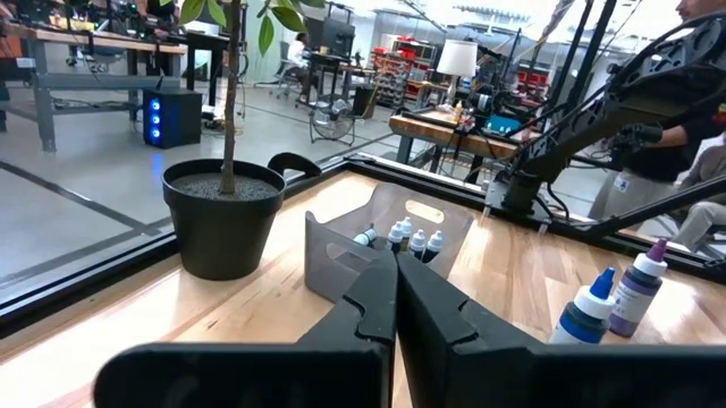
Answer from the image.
- Tell me the sideways offset of the purple-capped bottle located at x=641, y=282 relative to the end effector. Answer in a sentence.
- My estimate is 29.6 cm right.
- State the gripper-frame displacement from the fingertips to the blue-capped bottle located at x=581, y=329. Answer in a sentence.
- I'd say 17.0 cm right, 14.5 cm down and 15.7 cm forward.
- Forward gap along the gripper's axis between gripper tips and the purple-capped bottle located at x=641, y=282? Tell me briefly.
- Still 25.8 cm.
- Need the vertical delta between the gripper's pointing axis and the purple-capped bottle located at x=641, y=282 in gripper coordinates. Tell me briefly.
- About 16.1 cm down.
